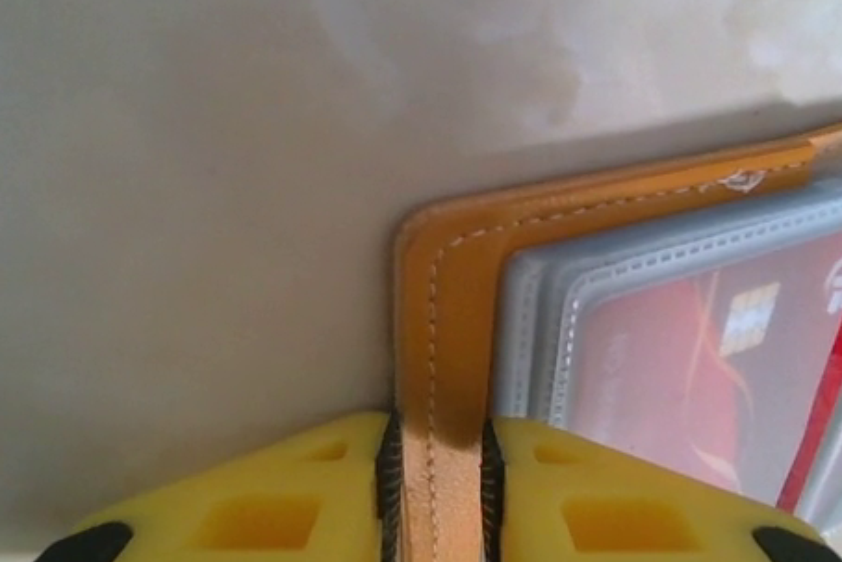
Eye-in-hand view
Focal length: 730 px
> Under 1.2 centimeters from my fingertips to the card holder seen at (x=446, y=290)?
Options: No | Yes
No
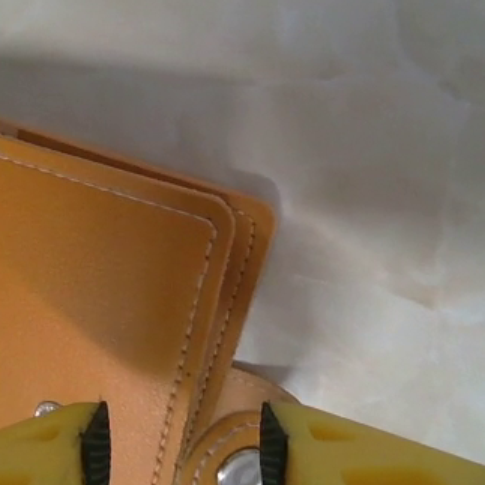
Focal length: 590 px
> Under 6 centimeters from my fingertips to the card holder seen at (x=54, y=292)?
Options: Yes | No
Yes
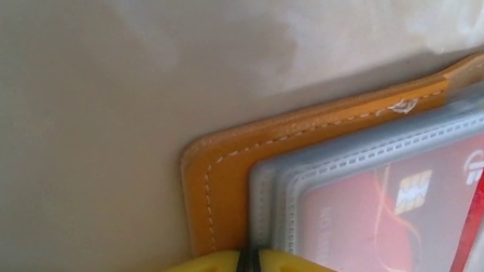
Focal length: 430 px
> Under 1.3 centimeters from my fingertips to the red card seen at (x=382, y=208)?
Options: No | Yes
No
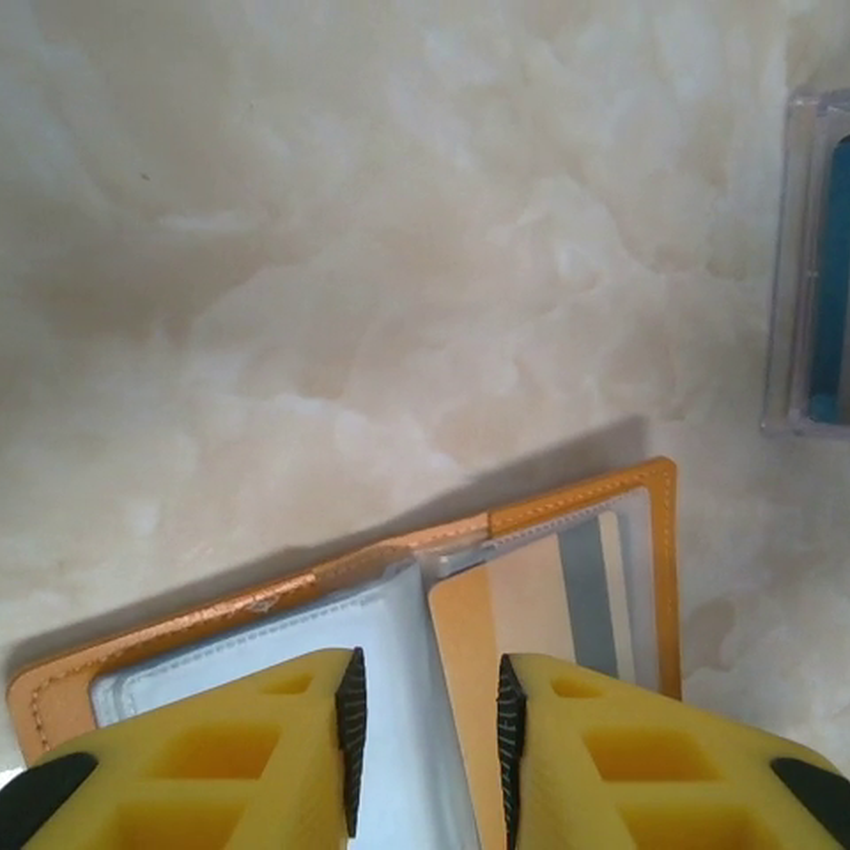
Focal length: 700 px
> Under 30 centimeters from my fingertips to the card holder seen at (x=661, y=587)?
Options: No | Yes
Yes
